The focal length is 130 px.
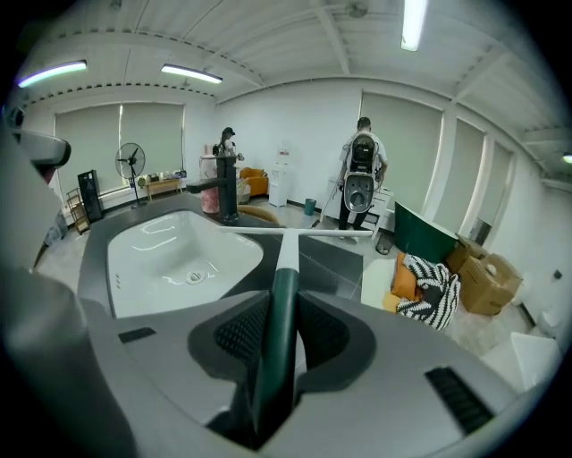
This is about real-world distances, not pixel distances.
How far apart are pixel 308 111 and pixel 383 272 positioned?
9.663 feet

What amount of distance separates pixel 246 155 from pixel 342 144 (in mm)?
2374

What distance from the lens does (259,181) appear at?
114.66 inches

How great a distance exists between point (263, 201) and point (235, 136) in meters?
2.111

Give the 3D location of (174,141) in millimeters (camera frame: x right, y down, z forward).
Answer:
(-3045, -2283, 2639)

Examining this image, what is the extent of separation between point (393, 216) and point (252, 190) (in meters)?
2.872

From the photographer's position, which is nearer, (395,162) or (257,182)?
(395,162)

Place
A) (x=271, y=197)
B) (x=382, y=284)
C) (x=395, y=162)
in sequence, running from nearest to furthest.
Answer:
(x=382, y=284) → (x=395, y=162) → (x=271, y=197)

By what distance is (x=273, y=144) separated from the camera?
2785 mm

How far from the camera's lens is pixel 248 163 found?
128.98 inches

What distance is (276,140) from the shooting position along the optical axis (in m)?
2.714

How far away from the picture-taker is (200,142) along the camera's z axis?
10.433 ft

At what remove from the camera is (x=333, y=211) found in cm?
224.3

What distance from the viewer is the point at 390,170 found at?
1.967 metres

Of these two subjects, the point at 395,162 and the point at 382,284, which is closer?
the point at 382,284

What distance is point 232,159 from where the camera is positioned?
33.9 centimetres

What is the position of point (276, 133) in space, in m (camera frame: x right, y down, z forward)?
(-0.249, -2.063, 2.654)
